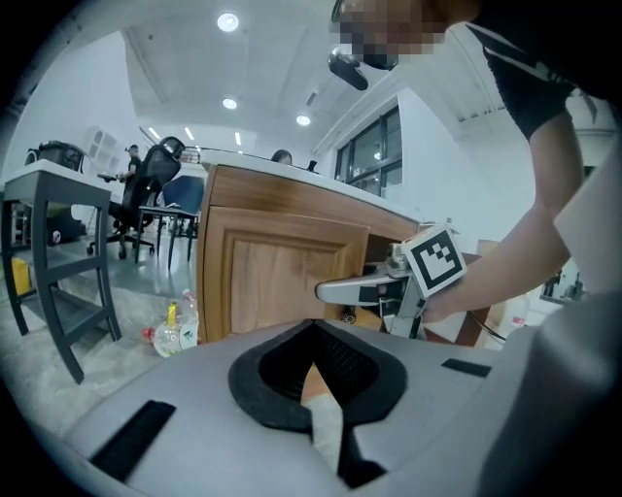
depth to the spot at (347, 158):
494 cm
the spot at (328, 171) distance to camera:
565 cm
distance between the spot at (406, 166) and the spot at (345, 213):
329 cm
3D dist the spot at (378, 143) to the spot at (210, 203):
503 cm
